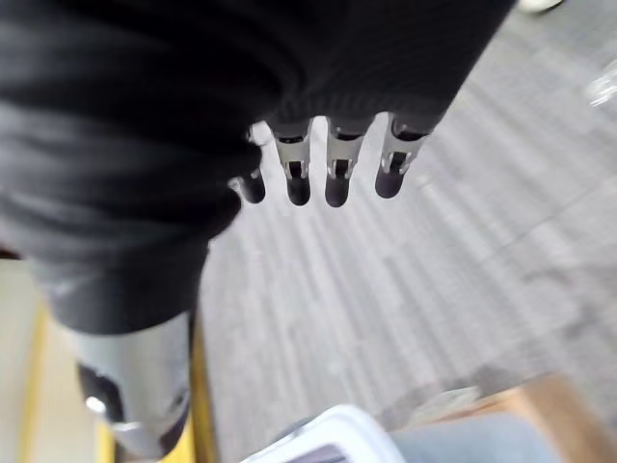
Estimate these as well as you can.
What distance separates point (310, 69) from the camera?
63 millimeters
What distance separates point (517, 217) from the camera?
574 millimeters
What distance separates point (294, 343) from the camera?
1106 millimeters
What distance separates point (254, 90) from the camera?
57 millimeters
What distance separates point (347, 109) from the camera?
82 millimeters
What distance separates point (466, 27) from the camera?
61 millimeters
